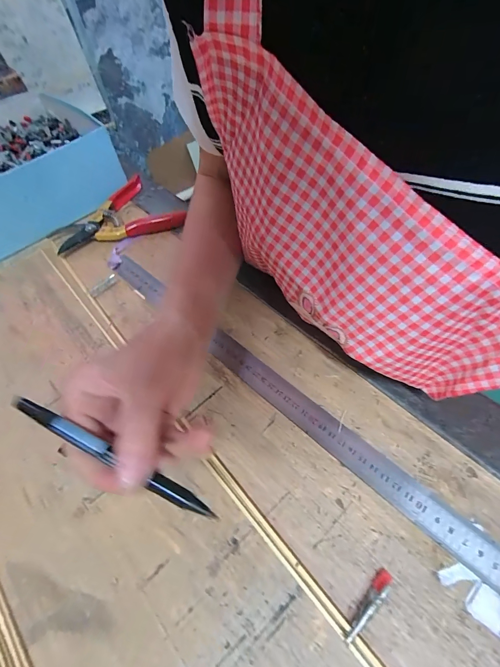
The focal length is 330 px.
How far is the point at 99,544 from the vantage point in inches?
9.77

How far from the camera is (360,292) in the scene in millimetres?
211

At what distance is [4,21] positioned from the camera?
729 mm

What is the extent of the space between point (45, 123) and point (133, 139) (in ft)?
1.616

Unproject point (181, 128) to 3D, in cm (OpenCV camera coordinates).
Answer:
(-22.8, -68.3, 110.2)

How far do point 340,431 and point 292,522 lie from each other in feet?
0.270

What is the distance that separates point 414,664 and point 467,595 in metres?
0.054

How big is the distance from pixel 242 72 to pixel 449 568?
1.124ft

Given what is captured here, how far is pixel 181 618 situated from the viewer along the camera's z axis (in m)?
0.219

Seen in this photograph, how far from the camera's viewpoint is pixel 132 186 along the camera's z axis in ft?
1.726

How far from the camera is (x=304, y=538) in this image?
240 mm

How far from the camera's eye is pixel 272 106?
0.185m

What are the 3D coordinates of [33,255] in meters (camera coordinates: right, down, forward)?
(-0.302, -0.108, 0.460)

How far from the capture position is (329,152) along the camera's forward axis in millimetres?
179

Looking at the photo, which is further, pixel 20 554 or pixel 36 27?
pixel 36 27

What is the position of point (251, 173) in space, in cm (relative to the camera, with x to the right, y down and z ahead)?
(0.1, -11.1, 22.9)

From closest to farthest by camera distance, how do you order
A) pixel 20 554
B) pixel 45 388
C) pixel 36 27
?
pixel 20 554 < pixel 45 388 < pixel 36 27

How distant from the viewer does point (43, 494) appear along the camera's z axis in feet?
0.882

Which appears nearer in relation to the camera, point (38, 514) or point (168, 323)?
point (168, 323)

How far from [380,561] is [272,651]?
9.0 cm

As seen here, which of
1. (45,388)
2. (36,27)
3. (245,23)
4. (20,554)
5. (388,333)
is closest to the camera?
(245,23)

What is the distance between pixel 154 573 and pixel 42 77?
3.533ft
